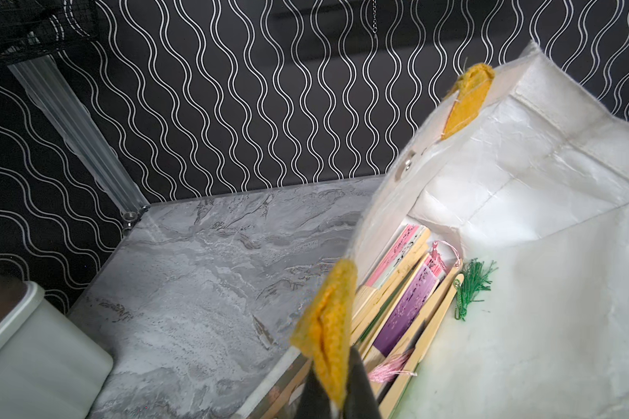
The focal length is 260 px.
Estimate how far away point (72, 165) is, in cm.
45.4
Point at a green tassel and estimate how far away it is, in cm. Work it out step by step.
Location: (476, 283)
Edges: (464, 320), (481, 261)
Size in the image = sqrt((481 - 464)^2 + (320 - 261)^2) = 61 px
Actual size ≈ 7.0 cm
Depth = focal length * actual size / size in the image = 260 * 7.0 / 61 = 29.8 cm
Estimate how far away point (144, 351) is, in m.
0.317
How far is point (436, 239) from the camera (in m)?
0.317
